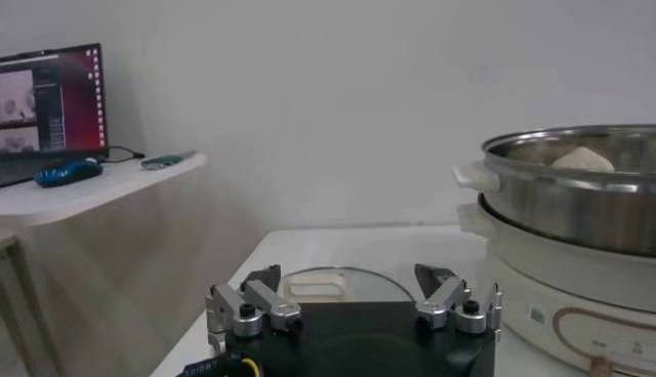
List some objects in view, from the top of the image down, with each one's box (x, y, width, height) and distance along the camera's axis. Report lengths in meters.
1. laptop: [0, 44, 108, 142], 0.755 m
2. stainless steel steamer pot: [453, 125, 203, 131], 0.346 m
3. green utility knife: [141, 151, 55, 19], 0.586 m
4. blue computer mouse: [35, 160, 69, 27], 0.516 m
5. white electric cooker: [458, 200, 198, 177], 0.320 m

